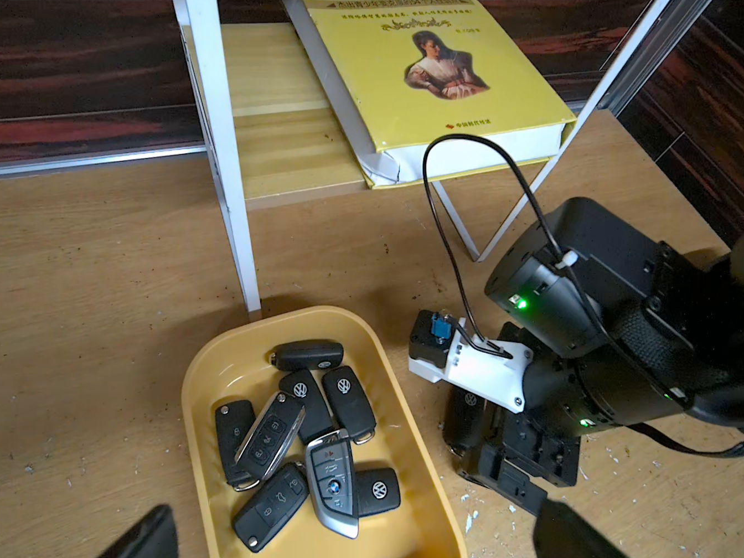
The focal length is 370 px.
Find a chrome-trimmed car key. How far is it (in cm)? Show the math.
Location: (267, 443)
Edge pixels: (253, 425), (290, 446)
Apparent size = sqrt((290 - 253)^2 + (446 - 425)^2) = 43 px
Physical size: about 3.6 cm
Depth = focal length * physical size / apparent size = 370 * 3.6 / 43 = 31.0 cm
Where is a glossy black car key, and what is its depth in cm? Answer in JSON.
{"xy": [296, 383], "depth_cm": 34.8}
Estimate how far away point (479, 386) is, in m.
0.265
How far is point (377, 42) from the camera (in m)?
0.290
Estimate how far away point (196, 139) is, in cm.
48.8
